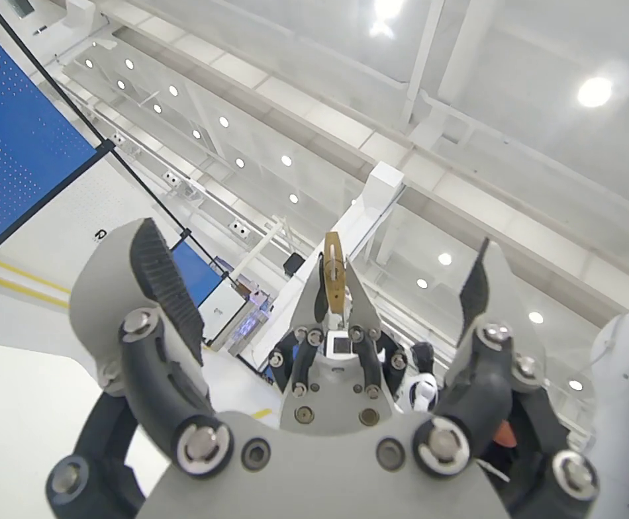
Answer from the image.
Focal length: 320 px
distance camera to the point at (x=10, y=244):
2.14 m.
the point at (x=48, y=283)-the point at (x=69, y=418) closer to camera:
The point at (x=69, y=418).
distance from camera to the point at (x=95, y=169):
2.30 m.
